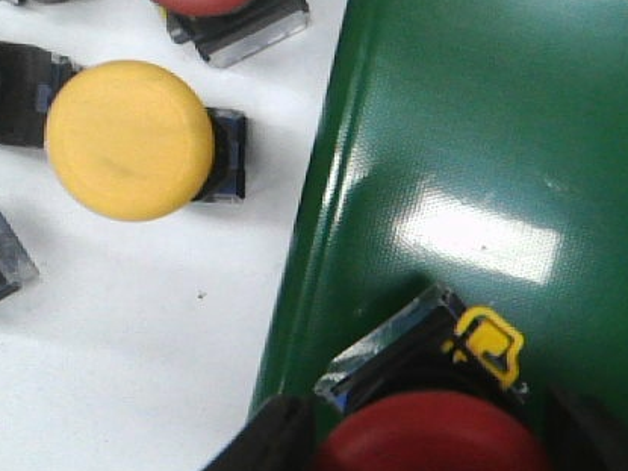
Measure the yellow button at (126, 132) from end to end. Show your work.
Actual span ~ 3.7 cm
Edge pixels: (94, 67), (166, 212)
Span in the image = sqrt((166 - 94)**2 + (212 - 67)**2) = 162 px
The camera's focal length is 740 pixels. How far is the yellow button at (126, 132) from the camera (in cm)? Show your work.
Depth = focal length * actual span / span in the image = 740 * 3.7 / 162 = 16.9 cm
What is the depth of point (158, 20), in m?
0.24
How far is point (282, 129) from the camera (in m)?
0.25
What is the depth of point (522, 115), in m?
0.19
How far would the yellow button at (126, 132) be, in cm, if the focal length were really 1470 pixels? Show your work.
Depth = focal length * actual span / span in the image = 1470 * 3.7 / 162 = 33.6 cm
